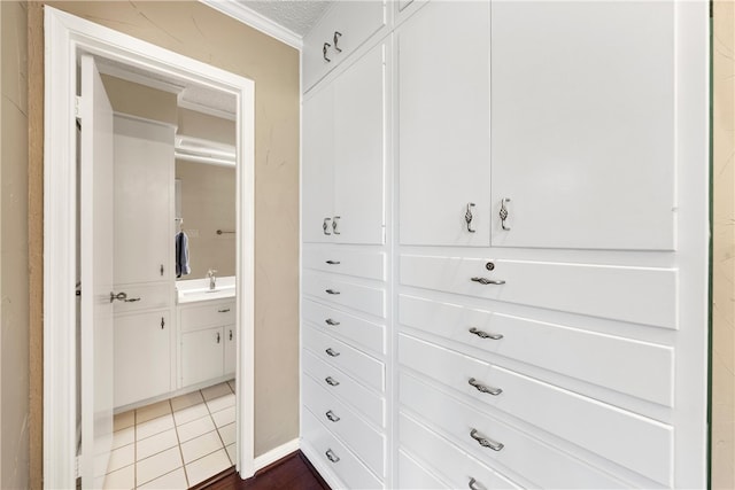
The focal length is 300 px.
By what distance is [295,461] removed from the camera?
175cm

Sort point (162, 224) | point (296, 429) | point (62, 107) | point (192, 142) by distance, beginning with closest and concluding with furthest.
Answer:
point (62, 107)
point (296, 429)
point (162, 224)
point (192, 142)

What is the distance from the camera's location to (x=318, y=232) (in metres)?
1.65

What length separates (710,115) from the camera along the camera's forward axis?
22.0 inches

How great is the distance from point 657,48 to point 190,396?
3275 millimetres

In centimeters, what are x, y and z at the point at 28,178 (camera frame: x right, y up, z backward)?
(-124, 24, -110)

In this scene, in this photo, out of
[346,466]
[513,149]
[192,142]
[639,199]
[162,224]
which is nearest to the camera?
[639,199]

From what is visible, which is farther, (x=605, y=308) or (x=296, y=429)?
(x=296, y=429)

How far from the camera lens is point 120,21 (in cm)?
126

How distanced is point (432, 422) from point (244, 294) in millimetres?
1112

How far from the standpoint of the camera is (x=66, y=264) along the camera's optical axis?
1.17 metres

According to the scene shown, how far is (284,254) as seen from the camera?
177 cm

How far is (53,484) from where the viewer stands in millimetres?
1145

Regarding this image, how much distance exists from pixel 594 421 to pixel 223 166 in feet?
10.8

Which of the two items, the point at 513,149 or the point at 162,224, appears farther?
the point at 162,224

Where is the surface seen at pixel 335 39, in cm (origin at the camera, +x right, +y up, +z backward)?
(-16, 102, -150)

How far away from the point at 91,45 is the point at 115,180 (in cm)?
118

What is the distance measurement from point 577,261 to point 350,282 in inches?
36.3

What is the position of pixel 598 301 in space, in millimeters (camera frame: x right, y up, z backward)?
(526, -128, -683)

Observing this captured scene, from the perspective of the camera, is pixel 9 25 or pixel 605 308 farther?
pixel 9 25

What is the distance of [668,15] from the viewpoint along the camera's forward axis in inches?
23.3

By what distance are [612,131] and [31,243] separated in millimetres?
1860

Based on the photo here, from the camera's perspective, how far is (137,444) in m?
1.92
